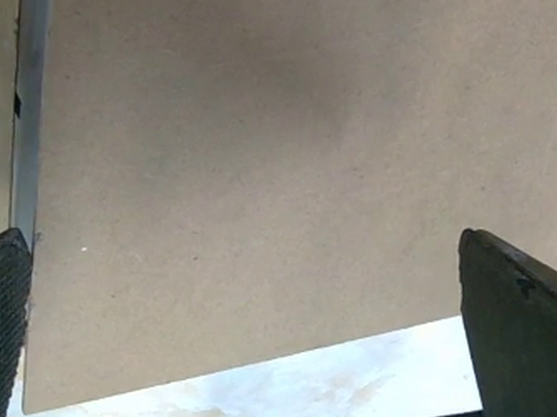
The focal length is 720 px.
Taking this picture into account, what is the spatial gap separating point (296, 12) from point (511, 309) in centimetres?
8.6

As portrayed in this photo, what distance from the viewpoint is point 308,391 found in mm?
306

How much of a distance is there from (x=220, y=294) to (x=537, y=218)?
0.12 meters

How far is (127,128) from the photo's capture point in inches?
6.82

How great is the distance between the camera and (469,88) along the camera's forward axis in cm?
20.9

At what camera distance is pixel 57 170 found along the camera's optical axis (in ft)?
0.57

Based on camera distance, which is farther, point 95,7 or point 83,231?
point 83,231

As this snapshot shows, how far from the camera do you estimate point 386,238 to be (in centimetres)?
24.2

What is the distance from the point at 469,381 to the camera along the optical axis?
0.36 meters

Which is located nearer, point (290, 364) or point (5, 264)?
point (5, 264)

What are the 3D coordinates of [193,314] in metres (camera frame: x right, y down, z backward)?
(-0.027, 0.034, -0.231)

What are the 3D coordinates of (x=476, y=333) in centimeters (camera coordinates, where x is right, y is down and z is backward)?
(3.7, 2.4, -14.0)

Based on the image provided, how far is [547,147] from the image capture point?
0.24m

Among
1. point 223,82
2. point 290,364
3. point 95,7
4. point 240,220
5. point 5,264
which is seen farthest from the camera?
point 290,364

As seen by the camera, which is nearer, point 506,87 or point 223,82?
point 223,82

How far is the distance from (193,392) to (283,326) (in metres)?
0.05

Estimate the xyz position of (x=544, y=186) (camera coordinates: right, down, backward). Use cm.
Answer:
(9.3, -0.8, -25.5)

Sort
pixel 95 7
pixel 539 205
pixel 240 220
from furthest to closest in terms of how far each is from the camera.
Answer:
pixel 539 205, pixel 240 220, pixel 95 7

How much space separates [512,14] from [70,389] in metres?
0.18

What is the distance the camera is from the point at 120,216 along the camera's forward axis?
19.1cm

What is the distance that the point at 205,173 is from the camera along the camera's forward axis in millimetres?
192

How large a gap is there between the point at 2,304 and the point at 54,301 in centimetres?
7.9

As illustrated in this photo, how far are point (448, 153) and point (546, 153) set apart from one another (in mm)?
42
